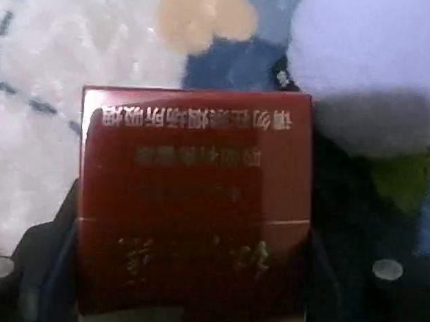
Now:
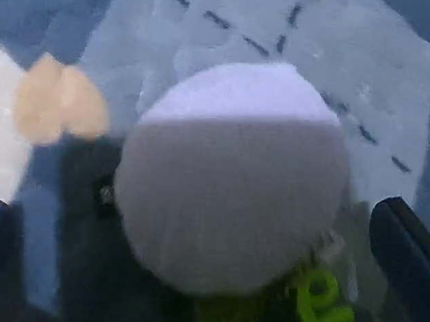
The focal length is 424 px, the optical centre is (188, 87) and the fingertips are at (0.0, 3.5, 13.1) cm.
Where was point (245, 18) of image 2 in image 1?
out of view
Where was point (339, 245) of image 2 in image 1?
out of view
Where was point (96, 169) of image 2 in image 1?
[254, 65]
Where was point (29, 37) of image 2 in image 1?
out of view
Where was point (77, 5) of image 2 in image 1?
out of view
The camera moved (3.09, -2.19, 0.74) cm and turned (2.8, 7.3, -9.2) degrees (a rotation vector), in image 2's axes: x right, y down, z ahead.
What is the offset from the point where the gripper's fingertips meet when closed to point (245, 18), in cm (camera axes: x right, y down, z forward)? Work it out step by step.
Match in image 1: out of view, so can't triangulate
Depth: about 14.0 cm
Right of the camera = (x - centre x) * depth / focal length = (245 - 188) * 14.0 / 424 = 1.9 cm
Down from the camera = (y - centre y) * depth / focal length = (18 - 87) * 14.0 / 424 = -2.3 cm
From the fingertips = (right, down, depth) - fingertips = (1.9, -2.3, 14.0) - (0.0, 3.5, 13.1) = (1.9, -5.8, 0.9) cm
If I closed now, would that point be between the fingertips? no
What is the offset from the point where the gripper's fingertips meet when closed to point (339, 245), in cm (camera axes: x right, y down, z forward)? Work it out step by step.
Match in image 1: out of view, so can't triangulate
Depth: about 11.8 cm
Right of the camera: about 4.7 cm
Down from the camera: about 4.9 cm
From the fingertips = (right, down, depth) - fingertips = (4.7, 4.9, 11.8) - (0.0, 3.5, 13.1) = (4.7, 1.4, -1.3) cm
If I closed now, would that point be between the fingertips? maybe
